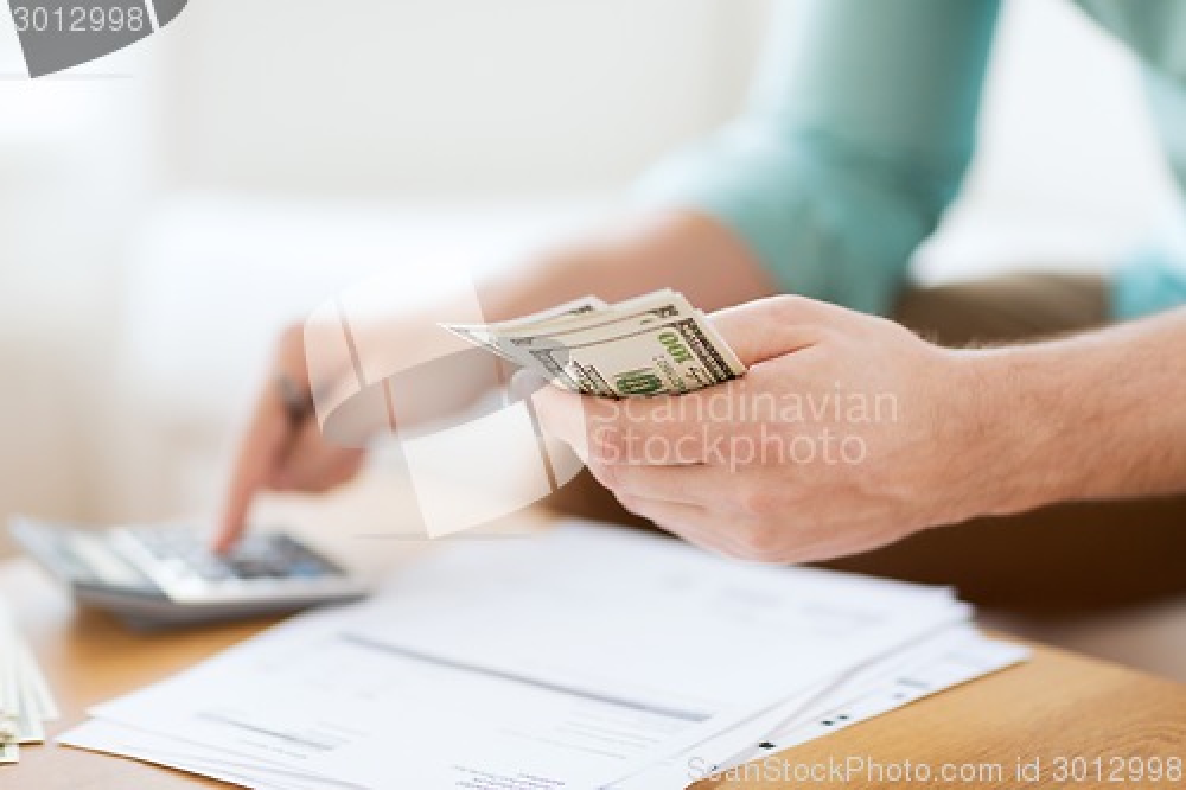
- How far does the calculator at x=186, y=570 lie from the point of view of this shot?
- Its depth is about 99.1 centimeters.
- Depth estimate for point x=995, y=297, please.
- Point x=995, y=297 sits about 119.8 centimeters away.
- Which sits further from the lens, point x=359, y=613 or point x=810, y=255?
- The more distant is point x=810, y=255.
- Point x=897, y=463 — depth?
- Close to 82.2 centimeters.
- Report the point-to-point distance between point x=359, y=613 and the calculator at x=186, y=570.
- approx 7.7 centimeters
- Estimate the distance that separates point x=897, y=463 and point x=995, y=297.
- ~39.3 centimeters
